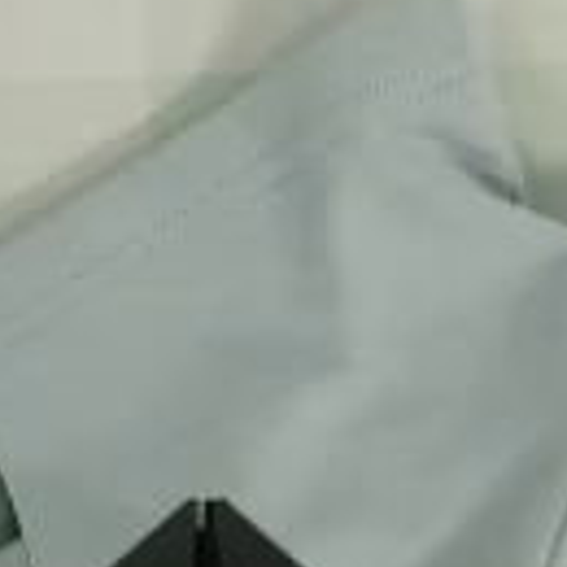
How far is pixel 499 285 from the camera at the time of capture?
0.279 m

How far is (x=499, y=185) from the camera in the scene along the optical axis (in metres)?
0.270

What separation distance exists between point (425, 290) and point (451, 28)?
6.8 cm

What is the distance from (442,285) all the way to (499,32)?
67mm

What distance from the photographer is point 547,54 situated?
0.263 meters

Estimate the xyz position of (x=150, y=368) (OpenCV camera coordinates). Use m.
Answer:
(-0.036, 0.023, 0.271)

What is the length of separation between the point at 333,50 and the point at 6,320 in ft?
0.359

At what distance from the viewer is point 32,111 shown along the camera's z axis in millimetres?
245

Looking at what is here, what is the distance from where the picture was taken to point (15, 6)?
23.7cm

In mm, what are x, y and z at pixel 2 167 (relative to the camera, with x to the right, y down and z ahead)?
(-71, -29, 248)

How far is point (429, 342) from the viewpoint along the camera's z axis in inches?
11.08

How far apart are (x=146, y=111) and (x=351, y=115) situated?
0.052 m

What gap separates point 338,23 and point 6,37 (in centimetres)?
8.1

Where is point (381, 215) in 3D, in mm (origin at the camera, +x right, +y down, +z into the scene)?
(26, -18, 267)

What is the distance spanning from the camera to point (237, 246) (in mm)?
266

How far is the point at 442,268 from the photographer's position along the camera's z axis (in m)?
0.276

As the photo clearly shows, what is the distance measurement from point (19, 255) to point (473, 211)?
120 mm

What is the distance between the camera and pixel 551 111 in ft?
0.881
